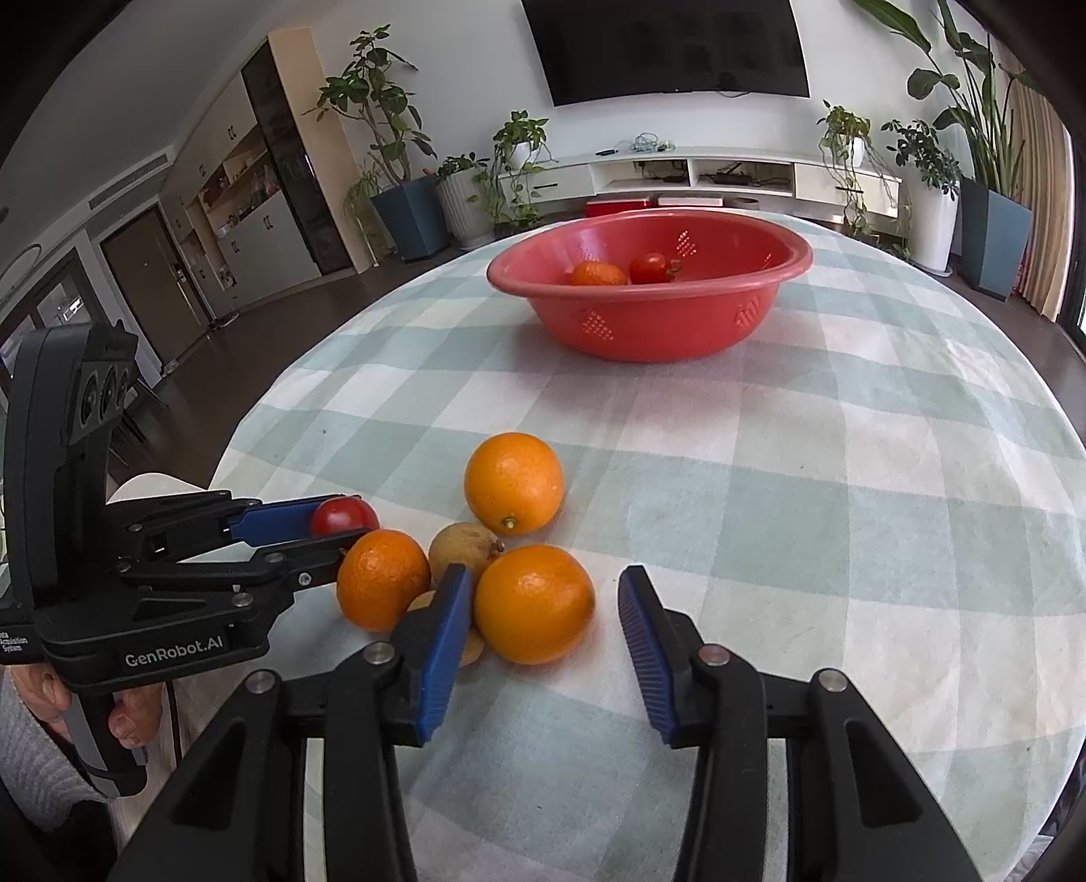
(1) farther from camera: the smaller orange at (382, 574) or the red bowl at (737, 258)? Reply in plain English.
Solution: Checking the smaller orange at (382, 574) against the red bowl at (737, 258), the farther from the camera turns out to be the red bowl.
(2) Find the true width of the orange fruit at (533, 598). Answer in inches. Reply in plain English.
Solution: Side to side, the width of the orange fruit at (533, 598) is about 1.4 inches.
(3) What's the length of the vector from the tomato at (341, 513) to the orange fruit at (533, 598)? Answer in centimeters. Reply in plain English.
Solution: The distance from the tomato at (341, 513) to the orange fruit at (533, 598) is 9.9 centimeters.
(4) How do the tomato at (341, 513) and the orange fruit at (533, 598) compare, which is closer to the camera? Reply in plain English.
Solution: Between the tomato at (341, 513) and the orange fruit at (533, 598), the one more in the foreground is the orange fruit.
